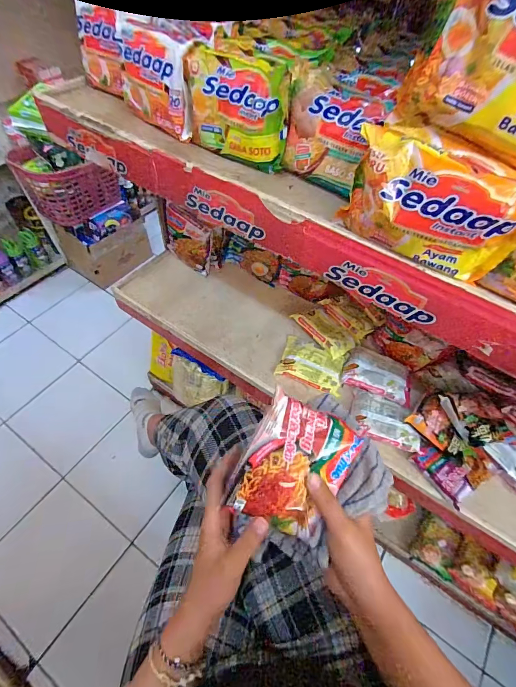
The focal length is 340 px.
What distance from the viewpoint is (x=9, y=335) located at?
1.370 metres

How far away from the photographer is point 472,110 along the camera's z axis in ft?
0.819

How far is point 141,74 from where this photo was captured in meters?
0.417

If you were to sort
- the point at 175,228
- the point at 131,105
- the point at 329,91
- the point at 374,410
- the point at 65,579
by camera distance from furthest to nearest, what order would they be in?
the point at 65,579
the point at 175,228
the point at 374,410
the point at 131,105
the point at 329,91

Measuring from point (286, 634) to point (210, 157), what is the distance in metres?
0.566

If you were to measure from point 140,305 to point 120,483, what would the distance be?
1.962 ft

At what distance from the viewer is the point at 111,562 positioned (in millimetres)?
946

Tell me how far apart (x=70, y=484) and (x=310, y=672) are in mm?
909

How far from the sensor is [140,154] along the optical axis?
433mm

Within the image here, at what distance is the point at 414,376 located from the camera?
0.703 metres

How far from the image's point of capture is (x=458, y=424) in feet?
1.919

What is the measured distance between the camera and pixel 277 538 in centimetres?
35.3

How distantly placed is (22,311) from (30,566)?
0.972 m

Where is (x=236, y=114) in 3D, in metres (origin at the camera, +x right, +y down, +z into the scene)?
(-0.024, -0.260, 0.380)

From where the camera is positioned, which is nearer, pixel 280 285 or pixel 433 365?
pixel 433 365

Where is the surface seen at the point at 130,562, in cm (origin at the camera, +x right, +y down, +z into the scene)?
(-36.2, 62.3, 95.2)

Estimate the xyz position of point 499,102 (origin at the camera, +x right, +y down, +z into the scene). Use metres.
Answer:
(0.172, -0.172, 0.239)

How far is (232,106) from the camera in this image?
0.379 metres

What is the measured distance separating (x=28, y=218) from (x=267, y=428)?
176.7 centimetres

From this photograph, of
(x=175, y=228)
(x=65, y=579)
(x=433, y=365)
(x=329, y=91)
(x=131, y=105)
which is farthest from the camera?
(x=65, y=579)

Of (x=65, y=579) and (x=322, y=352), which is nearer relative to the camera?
(x=322, y=352)

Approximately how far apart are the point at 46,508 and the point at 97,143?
990 mm

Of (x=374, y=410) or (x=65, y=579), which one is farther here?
(x=65, y=579)
